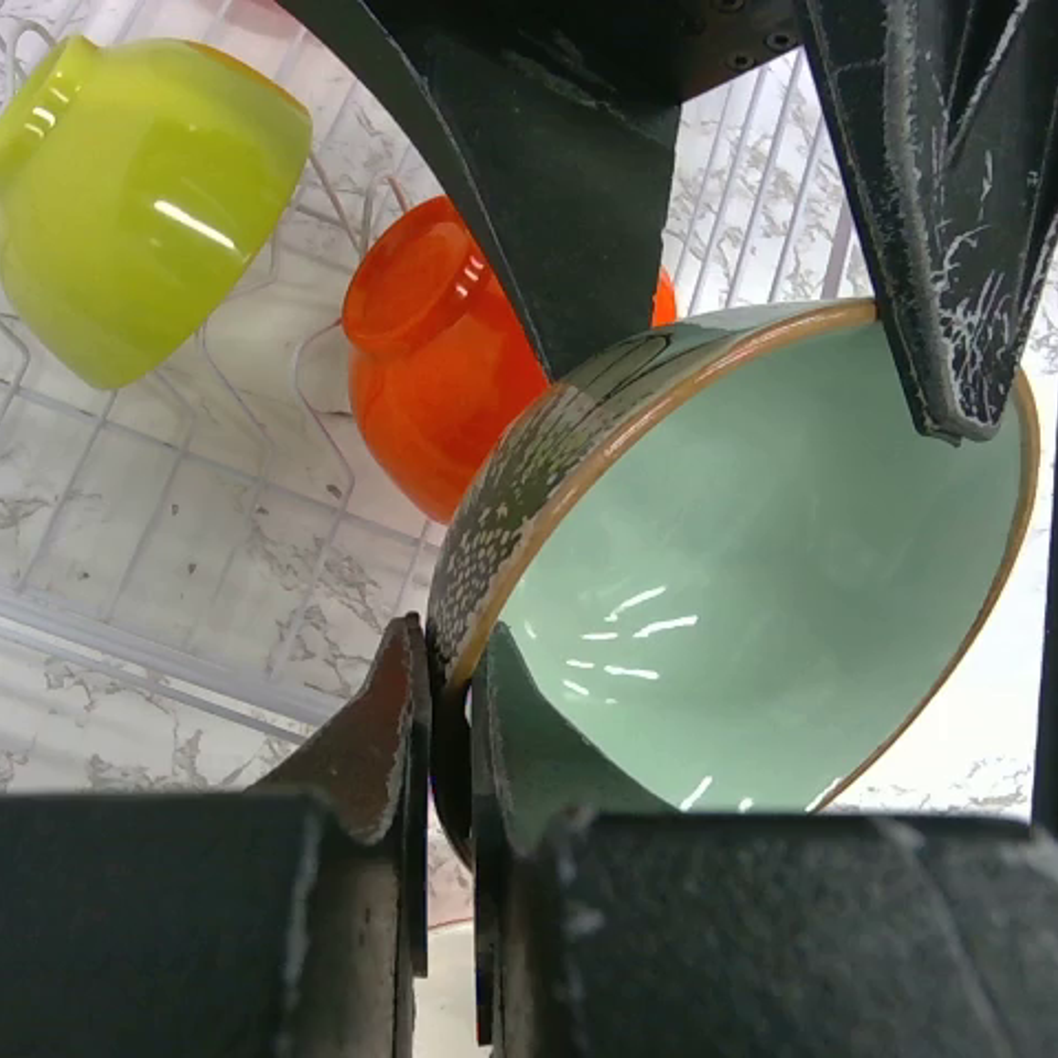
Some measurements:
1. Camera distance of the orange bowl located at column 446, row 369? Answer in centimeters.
Depth: 23.8 cm.
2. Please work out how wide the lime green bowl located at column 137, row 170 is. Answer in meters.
Around 0.078 m, I'd say.
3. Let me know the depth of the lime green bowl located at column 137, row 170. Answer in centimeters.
Estimated at 23.1 cm.
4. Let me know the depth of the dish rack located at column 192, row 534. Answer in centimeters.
Depth: 31.8 cm.
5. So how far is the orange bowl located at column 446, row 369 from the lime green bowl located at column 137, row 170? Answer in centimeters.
It comes to 9.9 cm.
